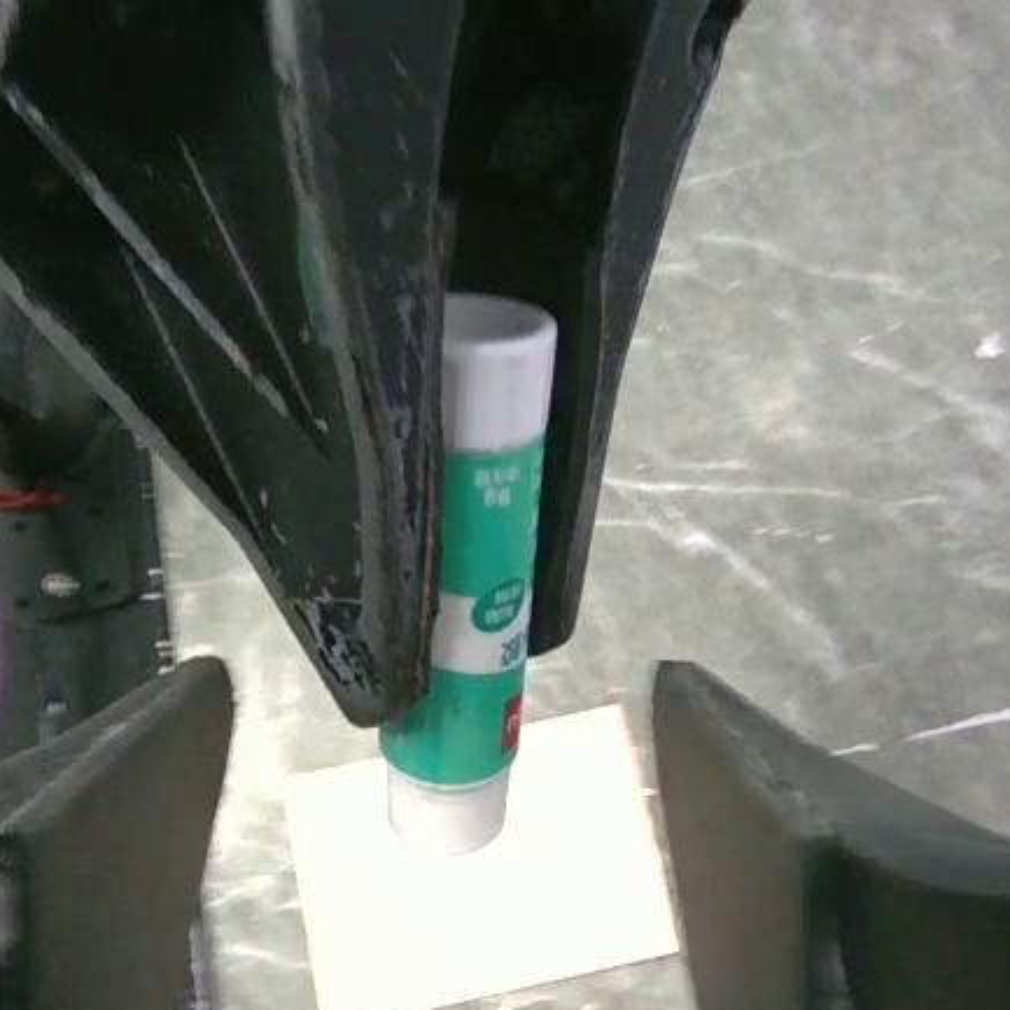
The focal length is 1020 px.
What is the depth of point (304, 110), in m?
0.082
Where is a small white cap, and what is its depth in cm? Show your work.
Position in the image: (446, 817)
Edges: (388, 812), (504, 810)
Span in the image = sqrt((504 - 388)^2 + (812 - 810)^2) = 116 px
Real span: about 1.6 cm
Distance from the camera = focal length * real span / span in the image = 1020 * 1.6 / 116 = 14.1 cm
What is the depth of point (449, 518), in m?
0.116
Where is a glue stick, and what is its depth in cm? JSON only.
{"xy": [453, 735], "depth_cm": 13.0}
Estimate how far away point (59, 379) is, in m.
0.449
